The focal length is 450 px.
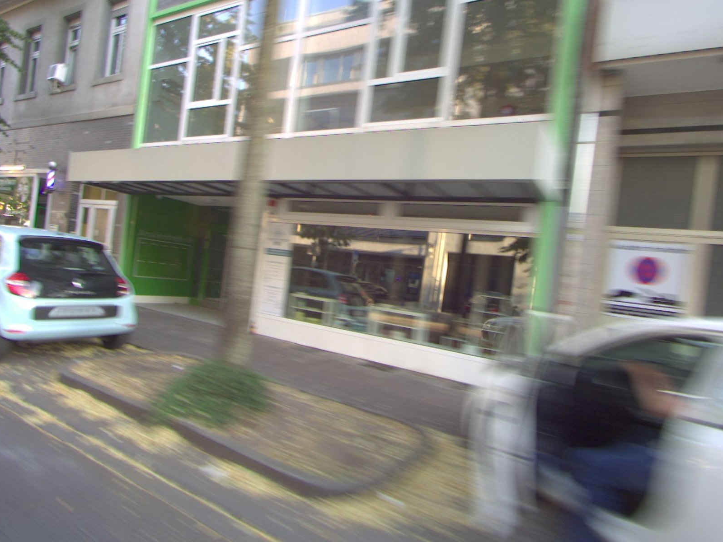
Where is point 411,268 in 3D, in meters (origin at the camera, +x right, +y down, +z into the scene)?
(2.10, -0.11, 18.54)

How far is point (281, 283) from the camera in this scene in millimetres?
8384

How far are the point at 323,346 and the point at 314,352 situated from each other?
10.6 inches

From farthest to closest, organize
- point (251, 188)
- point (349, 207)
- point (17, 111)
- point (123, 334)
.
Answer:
1. point (17, 111)
2. point (349, 207)
3. point (123, 334)
4. point (251, 188)

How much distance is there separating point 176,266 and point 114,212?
2.07m

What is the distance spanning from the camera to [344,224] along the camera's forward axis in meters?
7.70

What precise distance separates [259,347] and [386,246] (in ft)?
32.4

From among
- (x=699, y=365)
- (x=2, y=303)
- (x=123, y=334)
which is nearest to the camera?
(x=699, y=365)

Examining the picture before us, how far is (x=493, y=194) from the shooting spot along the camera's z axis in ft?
20.4

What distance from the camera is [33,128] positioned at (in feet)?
45.3

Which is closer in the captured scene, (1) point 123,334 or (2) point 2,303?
(2) point 2,303

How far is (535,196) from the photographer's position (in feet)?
19.5

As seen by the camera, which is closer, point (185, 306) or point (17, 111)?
point (185, 306)

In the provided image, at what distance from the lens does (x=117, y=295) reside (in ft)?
19.5

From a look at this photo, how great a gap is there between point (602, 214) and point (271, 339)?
5.72 meters

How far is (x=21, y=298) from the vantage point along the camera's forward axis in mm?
5078

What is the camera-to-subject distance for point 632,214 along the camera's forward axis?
6451mm

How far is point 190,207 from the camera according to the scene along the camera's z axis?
1211 cm

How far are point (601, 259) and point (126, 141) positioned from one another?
10.8 meters

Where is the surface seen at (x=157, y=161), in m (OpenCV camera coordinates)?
(-3.71, -1.91, 8.17)

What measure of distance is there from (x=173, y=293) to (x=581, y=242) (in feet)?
32.8

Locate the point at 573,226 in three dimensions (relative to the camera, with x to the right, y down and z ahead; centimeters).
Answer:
(273, -54, 573)

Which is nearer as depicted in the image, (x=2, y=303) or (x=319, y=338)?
(x=2, y=303)
